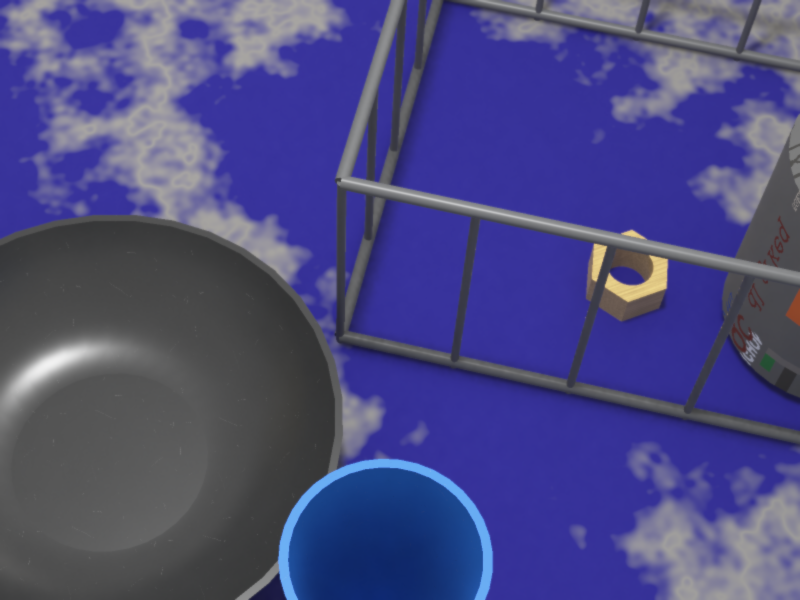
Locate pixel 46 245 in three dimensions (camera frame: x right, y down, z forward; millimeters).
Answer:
(-145, -22, 600)

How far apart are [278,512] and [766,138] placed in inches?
11.76

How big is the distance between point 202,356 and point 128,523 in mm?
77

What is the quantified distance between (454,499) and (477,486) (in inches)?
4.77

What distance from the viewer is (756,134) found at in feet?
2.260

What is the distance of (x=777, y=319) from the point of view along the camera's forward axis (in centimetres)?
58.2

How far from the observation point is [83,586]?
556mm

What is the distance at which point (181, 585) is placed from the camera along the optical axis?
21.73 inches

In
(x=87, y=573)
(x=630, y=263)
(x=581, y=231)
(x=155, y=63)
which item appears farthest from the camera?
(x=155, y=63)

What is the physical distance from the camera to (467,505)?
467mm

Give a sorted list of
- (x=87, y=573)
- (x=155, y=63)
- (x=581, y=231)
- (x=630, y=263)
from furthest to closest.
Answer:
(x=155, y=63)
(x=630, y=263)
(x=87, y=573)
(x=581, y=231)

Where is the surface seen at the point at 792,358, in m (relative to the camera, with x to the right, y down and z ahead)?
(0.159, 0.024, 0.592)

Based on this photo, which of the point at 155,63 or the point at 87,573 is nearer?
the point at 87,573

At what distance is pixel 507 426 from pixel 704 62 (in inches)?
8.80

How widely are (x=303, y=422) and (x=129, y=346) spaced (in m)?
0.088

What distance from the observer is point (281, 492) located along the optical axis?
56.7 cm

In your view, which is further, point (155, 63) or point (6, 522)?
point (155, 63)

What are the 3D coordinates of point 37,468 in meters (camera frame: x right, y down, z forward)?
(-0.145, 0.067, 0.583)

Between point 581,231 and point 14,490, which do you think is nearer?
point 581,231

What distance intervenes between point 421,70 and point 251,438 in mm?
208

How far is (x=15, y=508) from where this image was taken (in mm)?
574

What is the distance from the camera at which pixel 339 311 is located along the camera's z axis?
0.599 m

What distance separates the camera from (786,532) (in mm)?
586
